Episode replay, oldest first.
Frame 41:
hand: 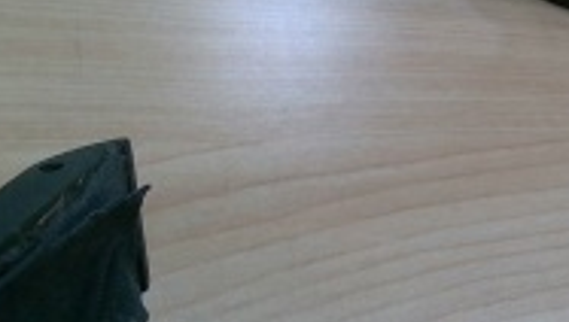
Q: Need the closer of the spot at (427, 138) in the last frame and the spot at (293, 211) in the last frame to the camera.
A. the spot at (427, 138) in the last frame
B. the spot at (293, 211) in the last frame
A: B. the spot at (293, 211) in the last frame
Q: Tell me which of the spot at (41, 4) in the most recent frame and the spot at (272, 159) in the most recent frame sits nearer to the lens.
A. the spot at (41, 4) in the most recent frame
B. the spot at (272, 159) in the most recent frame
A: B. the spot at (272, 159) in the most recent frame
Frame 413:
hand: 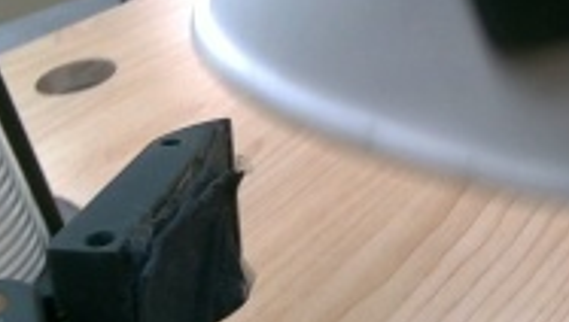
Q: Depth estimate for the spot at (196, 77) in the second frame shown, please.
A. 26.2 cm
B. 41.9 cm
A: B. 41.9 cm
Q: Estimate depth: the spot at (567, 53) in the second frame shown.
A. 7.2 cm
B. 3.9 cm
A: A. 7.2 cm
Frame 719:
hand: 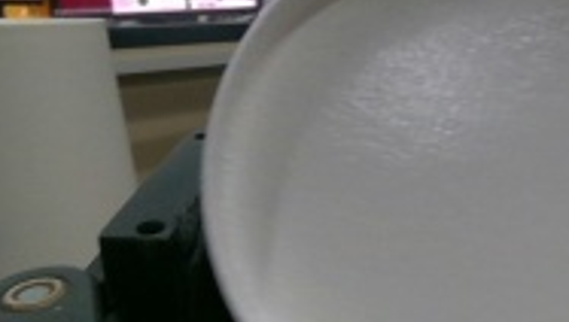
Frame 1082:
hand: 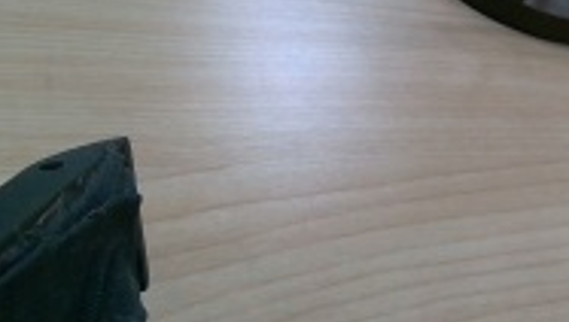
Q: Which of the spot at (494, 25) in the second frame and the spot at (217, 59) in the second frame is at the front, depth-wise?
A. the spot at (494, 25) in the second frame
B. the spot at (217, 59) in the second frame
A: A. the spot at (494, 25) in the second frame
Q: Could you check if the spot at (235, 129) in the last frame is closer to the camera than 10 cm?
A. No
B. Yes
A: A. No
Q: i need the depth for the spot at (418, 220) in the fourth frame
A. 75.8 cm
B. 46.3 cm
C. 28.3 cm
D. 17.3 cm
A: D. 17.3 cm
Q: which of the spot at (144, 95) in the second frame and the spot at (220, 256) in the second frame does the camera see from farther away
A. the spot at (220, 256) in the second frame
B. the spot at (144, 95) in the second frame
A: B. the spot at (144, 95) in the second frame
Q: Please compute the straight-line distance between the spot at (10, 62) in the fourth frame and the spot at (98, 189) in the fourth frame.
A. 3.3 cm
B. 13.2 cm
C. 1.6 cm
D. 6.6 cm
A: B. 13.2 cm
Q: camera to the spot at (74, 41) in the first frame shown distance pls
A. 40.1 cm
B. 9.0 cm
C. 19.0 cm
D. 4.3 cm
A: C. 19.0 cm
